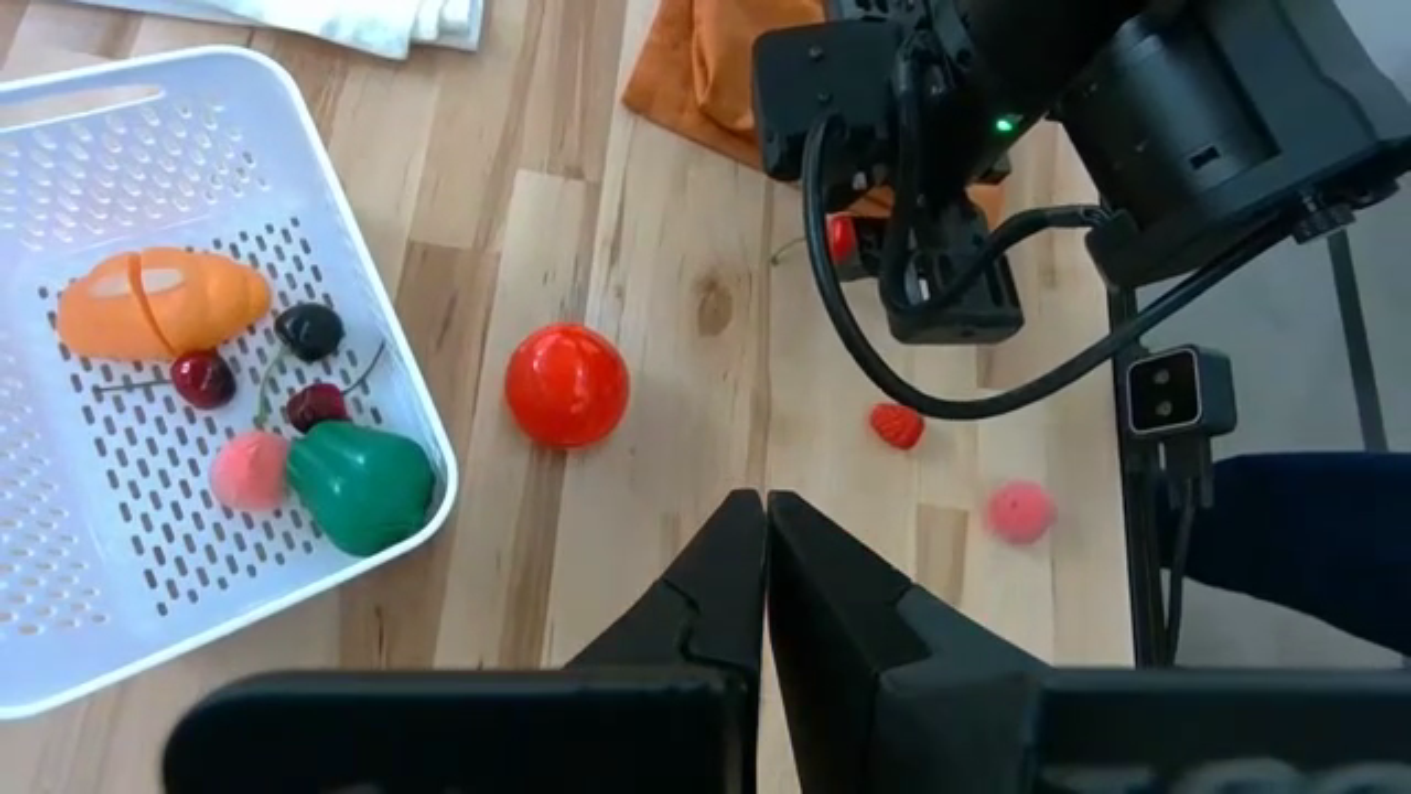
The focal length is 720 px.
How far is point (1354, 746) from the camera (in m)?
0.036
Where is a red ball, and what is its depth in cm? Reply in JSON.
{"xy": [565, 378], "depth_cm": 30.6}
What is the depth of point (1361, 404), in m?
1.678
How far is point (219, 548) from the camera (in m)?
0.286
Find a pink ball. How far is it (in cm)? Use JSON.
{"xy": [1021, 503], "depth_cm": 36.9}
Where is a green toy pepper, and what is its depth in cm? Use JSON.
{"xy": [360, 470], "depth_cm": 27.1}
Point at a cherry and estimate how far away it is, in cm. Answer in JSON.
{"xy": [203, 376], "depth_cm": 28.6}
